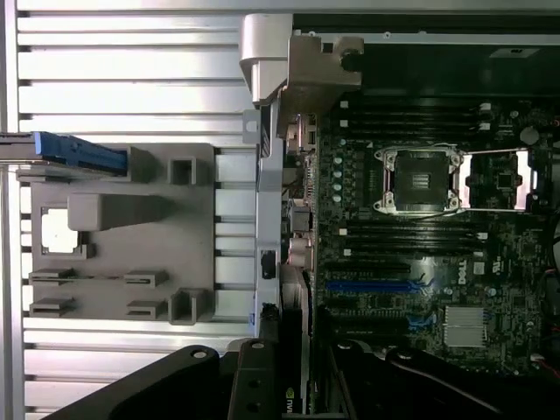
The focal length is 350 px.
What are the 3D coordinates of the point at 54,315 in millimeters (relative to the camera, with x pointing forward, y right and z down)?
(386, -254, 115)

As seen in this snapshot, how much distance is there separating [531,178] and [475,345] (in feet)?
0.614

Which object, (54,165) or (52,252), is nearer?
(54,165)

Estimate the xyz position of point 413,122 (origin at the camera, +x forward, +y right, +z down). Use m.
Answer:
(0.371, 0.145, -0.100)

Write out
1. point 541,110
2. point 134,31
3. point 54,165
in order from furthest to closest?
point 134,31 → point 541,110 → point 54,165

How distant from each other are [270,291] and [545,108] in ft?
1.188

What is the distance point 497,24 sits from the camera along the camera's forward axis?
8.81 inches

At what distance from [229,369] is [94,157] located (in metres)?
0.274

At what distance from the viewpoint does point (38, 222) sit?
15.88 inches

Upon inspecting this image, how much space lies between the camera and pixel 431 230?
37.6 cm

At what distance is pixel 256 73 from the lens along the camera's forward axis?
0.775 ft

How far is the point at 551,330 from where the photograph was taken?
376 mm

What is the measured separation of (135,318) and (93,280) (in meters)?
0.072

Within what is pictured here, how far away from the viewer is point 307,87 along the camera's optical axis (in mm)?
115

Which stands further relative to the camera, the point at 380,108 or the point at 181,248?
the point at 181,248

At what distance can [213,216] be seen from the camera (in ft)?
1.318

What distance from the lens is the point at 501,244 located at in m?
0.375
